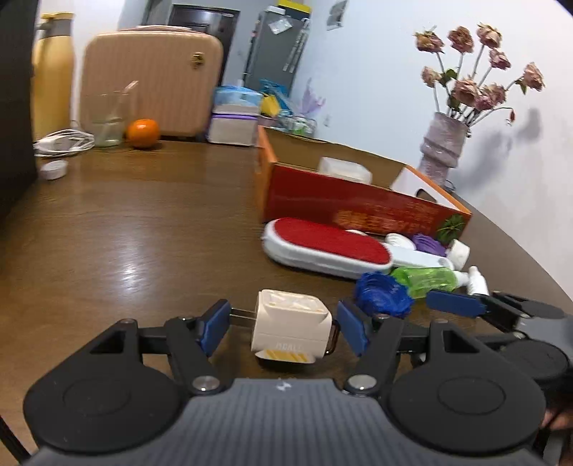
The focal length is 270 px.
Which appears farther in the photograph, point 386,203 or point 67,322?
point 386,203

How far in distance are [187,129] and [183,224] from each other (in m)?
0.329

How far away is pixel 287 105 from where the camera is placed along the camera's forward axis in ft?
7.649

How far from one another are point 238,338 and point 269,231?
105mm

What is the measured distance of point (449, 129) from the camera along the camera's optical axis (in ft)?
2.069

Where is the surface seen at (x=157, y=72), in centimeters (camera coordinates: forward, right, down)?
(40.3, -25.0, -32.4)

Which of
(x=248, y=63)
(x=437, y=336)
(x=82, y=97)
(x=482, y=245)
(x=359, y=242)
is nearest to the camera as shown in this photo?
(x=437, y=336)

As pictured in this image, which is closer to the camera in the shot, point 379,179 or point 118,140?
point 118,140

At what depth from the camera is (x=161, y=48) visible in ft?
1.238

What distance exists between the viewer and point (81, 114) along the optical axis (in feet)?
1.242

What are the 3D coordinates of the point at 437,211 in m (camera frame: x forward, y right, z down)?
(0.328, 0.211, -0.039)

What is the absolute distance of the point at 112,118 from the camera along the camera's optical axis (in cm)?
38.9

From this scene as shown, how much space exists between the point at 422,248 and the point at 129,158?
0.462 meters

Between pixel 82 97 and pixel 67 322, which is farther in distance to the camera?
pixel 82 97

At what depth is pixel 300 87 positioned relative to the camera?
97.82 inches

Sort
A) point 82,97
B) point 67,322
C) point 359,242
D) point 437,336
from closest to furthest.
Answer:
1. point 437,336
2. point 67,322
3. point 359,242
4. point 82,97

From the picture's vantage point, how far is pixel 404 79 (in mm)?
1110

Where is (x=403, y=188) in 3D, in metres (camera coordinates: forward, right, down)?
(0.515, 0.248, -0.105)

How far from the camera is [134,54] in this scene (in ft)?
1.191

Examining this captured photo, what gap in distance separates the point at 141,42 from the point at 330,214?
48.3 centimetres

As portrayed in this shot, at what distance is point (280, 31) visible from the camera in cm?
233.0

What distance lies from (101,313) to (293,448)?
0.563 feet

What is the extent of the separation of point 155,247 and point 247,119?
1.335 feet
